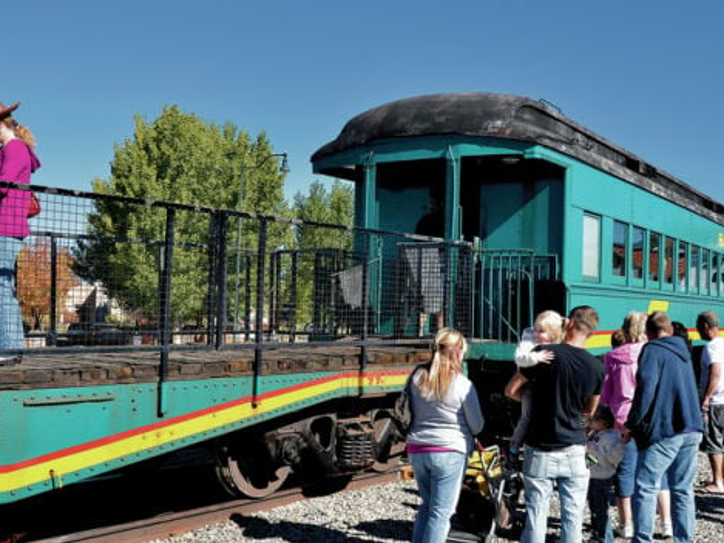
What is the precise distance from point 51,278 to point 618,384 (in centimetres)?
431

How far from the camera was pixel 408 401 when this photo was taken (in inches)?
218

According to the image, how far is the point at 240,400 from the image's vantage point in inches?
234

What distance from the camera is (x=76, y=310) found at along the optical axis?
6.19m

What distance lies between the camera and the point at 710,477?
28.6 ft

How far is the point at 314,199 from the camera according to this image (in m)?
35.2

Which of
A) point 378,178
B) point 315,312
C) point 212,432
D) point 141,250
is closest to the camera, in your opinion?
point 212,432

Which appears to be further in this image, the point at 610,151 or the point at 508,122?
the point at 610,151

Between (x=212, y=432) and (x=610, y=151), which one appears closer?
(x=212, y=432)

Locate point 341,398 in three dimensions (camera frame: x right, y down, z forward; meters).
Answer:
(-0.17, 1.07, 7.37)

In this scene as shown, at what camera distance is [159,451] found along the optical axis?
213 inches

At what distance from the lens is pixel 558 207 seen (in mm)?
8953

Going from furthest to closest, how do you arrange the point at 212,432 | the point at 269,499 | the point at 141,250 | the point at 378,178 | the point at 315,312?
the point at 141,250 → the point at 378,178 → the point at 315,312 → the point at 269,499 → the point at 212,432

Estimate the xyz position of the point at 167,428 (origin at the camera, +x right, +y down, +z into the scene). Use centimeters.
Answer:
(-121, 98, 544)

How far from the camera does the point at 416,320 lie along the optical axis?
28.5 ft

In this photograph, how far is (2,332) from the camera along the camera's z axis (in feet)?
16.7

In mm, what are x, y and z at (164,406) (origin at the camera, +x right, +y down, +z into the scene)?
(-1216, 831, 5369)

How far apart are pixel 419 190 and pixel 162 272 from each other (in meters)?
4.44

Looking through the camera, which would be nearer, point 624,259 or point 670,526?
point 670,526

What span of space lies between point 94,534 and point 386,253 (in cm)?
424

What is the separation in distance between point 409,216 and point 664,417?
172 inches

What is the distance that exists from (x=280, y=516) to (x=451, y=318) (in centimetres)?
249

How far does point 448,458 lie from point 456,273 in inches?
132
